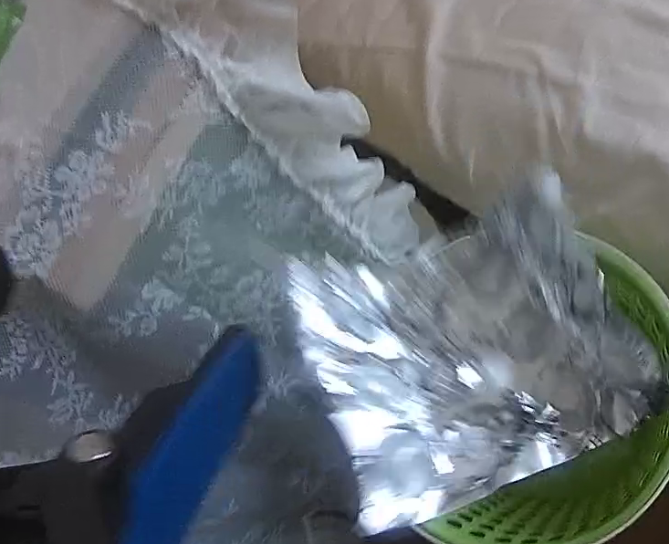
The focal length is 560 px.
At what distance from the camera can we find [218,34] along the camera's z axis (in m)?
0.309

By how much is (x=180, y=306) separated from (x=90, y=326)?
2.54 inches

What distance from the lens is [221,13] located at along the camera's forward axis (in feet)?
0.983

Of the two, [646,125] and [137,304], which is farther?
[646,125]

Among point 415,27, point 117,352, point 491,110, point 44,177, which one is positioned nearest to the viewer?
point 44,177

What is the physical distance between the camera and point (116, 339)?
35.2cm

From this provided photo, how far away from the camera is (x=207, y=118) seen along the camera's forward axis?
1.067ft

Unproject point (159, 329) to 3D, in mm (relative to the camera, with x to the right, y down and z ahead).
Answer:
(-120, 41, 369)

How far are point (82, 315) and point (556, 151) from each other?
1.338 feet

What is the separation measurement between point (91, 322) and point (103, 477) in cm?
26.8

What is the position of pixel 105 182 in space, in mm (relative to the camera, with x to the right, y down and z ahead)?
(-133, -45, 301)

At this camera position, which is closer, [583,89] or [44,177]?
[44,177]

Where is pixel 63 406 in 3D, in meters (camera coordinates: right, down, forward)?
(-0.197, 0.101, 0.364)

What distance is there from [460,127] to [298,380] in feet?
0.942

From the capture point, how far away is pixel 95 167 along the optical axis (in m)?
0.295

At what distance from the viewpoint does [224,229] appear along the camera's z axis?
36.9 cm

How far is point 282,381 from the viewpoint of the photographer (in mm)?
470

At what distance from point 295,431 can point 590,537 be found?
292mm

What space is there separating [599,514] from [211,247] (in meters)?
0.357

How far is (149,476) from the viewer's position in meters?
0.094

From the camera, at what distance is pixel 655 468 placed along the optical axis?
13.19 inches

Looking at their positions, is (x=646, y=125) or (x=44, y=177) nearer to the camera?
(x=44, y=177)

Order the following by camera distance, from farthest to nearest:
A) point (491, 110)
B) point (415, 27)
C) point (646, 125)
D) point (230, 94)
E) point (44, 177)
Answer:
point (415, 27) > point (491, 110) > point (646, 125) > point (230, 94) > point (44, 177)
